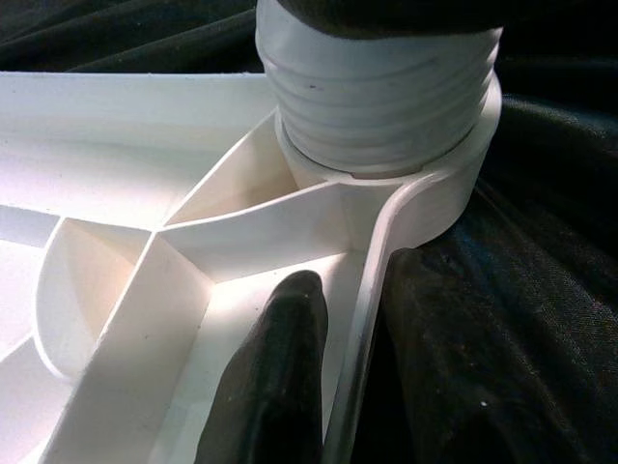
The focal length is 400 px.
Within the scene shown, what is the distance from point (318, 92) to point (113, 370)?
3.61 inches

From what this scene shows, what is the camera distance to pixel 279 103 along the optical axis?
0.303ft

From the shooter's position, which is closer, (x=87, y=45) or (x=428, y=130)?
(x=428, y=130)

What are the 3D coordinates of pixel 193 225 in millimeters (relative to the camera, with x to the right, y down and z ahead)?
(-36, -2, 120)

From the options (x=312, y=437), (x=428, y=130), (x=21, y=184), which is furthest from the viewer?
(x=21, y=184)

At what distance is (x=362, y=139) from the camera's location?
8.6 cm

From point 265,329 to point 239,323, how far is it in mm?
66

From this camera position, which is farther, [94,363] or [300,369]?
[94,363]

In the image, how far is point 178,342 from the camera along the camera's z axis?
12.9cm

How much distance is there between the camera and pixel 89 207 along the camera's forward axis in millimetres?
181

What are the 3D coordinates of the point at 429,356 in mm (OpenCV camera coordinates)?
(18, 20, 62)

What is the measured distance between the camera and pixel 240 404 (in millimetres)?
58

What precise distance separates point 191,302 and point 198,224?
0.105 feet

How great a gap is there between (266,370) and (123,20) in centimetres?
22.7

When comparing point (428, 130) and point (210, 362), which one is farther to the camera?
point (210, 362)

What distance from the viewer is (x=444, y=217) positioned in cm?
11.3

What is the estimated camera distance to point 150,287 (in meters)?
0.12

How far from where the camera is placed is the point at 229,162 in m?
0.14

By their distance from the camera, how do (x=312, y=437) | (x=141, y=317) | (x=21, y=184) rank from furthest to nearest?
(x=21, y=184), (x=141, y=317), (x=312, y=437)

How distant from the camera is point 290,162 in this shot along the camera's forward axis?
0.390ft

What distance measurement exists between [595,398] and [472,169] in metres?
0.06

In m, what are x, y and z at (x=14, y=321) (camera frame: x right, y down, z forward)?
(-0.122, 0.037, 0.160)
